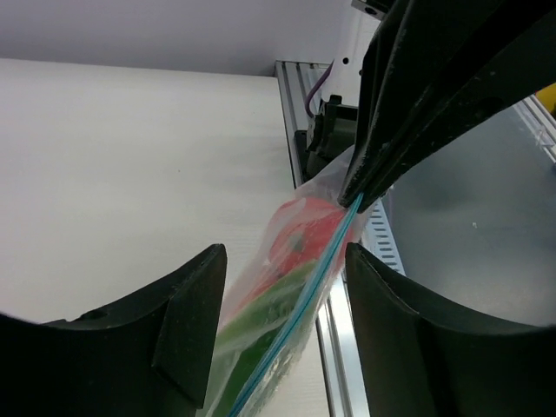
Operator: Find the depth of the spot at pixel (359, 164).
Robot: 15.6 cm
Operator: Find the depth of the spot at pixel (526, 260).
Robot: 49.3 cm
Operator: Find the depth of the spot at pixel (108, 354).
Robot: 5.4 cm
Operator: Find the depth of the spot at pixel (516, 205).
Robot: 55.4 cm
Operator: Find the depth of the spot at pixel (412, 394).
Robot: 7.2 cm
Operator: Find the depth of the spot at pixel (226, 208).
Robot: 47.0 cm
